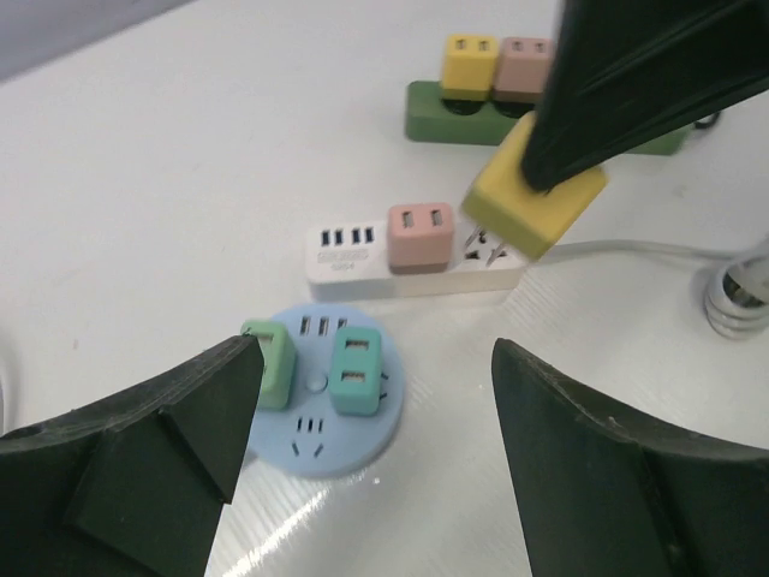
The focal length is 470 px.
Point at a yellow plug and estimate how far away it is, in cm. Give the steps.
Pixel: (535, 198)
Endpoints: (482, 171), (562, 234)
Size in the image = sqrt((562 - 482)**2 + (234 - 171)**2) = 102 px
Actual size ~ 4.0 cm
Depth = focal length * actual size / size in the image = 470 * 4.0 / 102 = 18.4 cm
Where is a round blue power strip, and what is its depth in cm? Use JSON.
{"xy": [315, 435], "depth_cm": 27.4}
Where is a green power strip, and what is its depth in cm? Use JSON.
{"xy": [427, 118], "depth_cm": 39.2}
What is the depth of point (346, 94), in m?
0.441
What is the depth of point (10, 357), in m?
0.320
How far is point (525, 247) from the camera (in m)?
0.187
